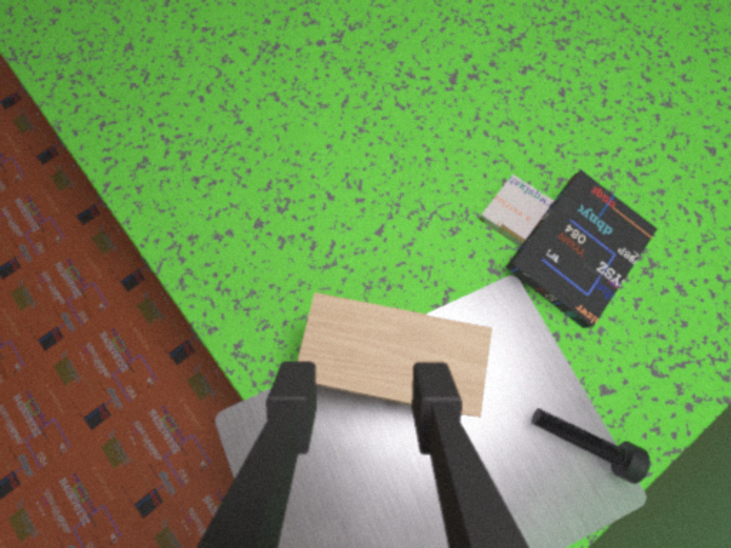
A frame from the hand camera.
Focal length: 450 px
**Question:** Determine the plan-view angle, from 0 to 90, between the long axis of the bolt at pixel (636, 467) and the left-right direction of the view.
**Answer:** 26°

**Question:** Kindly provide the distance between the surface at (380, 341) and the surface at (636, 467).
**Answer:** 30cm

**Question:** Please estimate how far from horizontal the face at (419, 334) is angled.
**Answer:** 0°

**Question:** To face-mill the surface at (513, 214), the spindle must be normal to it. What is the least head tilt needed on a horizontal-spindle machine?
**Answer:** 90°

